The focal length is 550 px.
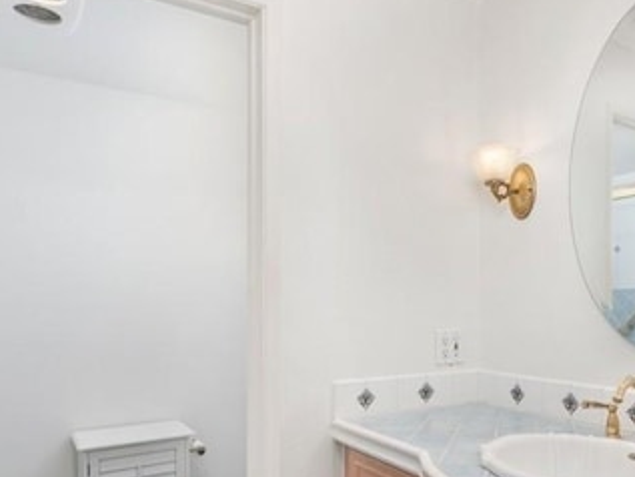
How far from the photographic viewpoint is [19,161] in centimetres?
309

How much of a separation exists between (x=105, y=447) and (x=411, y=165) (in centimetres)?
192

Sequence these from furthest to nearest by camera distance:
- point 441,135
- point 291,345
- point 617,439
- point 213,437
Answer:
1. point 213,437
2. point 441,135
3. point 291,345
4. point 617,439

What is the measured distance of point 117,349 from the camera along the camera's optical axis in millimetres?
3145

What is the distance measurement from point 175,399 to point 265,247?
5.99 ft

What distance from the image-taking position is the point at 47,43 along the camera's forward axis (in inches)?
109

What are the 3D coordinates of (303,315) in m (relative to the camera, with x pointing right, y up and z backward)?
(-0.03, -0.24, -1.73)

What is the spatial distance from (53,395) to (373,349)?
1907 millimetres

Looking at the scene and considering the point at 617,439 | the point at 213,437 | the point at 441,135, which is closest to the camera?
the point at 617,439

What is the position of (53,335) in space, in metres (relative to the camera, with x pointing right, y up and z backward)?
(-1.24, -0.50, -3.05)

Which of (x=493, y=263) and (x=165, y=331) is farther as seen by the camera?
(x=165, y=331)

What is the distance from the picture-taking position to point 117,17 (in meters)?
2.47

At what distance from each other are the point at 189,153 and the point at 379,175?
179 cm

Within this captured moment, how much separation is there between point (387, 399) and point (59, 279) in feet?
6.51

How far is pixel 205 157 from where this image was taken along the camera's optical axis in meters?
3.46

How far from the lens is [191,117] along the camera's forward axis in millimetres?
3462

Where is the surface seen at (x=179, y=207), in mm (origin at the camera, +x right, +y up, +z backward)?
(-717, 150, -3382)

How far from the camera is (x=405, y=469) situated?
1360 mm

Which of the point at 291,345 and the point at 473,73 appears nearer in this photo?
the point at 291,345

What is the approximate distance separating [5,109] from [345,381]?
7.41 ft

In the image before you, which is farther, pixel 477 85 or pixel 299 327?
pixel 477 85

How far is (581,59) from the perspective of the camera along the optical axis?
167 cm

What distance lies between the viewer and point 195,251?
3.39 metres
